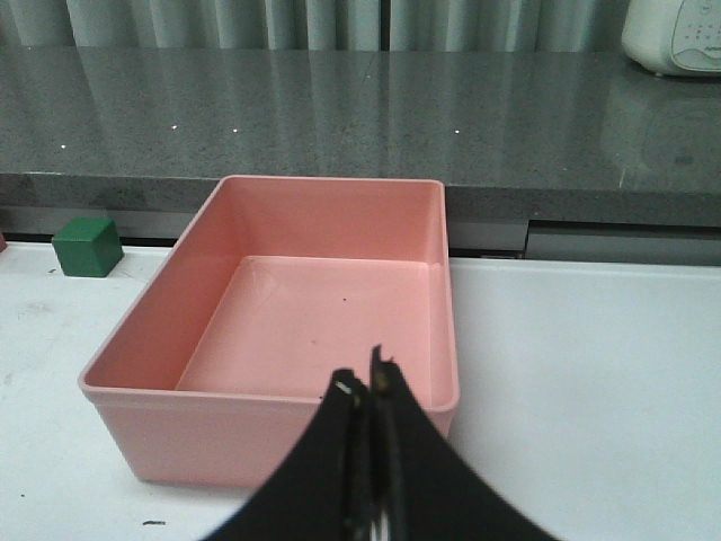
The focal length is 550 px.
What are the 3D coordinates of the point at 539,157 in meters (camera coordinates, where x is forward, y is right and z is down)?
(0.663, 0.217, -0.119)

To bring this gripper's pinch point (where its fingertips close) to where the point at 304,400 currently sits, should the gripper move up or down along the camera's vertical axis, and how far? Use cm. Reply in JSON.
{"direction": "down", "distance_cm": 5.5}

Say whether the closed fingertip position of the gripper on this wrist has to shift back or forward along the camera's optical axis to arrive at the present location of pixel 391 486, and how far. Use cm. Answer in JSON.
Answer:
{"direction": "back", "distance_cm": 4.2}

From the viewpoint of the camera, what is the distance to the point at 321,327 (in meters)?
0.544

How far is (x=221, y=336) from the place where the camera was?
0.535 meters

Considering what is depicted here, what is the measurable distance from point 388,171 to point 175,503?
1.309ft

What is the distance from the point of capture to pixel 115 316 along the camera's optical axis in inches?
22.45

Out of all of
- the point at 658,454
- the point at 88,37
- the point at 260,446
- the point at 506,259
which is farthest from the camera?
the point at 88,37

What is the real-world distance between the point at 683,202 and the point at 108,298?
61.5cm

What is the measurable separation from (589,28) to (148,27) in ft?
2.945

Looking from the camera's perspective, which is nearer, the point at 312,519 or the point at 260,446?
the point at 312,519

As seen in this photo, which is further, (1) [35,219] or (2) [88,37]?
(2) [88,37]

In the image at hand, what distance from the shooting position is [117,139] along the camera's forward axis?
28.49 inches

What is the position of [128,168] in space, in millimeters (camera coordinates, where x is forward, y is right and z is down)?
(647, -264, -103)

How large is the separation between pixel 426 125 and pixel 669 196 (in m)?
0.313

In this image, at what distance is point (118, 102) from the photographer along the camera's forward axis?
0.844 m

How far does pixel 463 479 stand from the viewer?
74 mm

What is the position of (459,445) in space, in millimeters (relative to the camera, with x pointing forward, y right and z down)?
(432, 79, 146)

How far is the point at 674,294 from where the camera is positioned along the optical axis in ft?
1.919

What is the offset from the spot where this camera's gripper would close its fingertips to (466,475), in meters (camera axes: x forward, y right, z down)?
(-0.041, 0.012, -0.003)

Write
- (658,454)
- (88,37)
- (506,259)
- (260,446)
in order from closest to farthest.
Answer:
(260,446)
(658,454)
(506,259)
(88,37)

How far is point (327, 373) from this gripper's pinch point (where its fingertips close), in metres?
0.383

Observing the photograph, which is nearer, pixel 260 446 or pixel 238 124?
pixel 260 446

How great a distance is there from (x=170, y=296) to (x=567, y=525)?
1.137 feet

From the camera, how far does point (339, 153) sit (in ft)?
2.236

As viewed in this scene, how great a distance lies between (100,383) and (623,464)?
37.9 centimetres

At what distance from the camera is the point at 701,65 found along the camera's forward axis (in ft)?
2.879
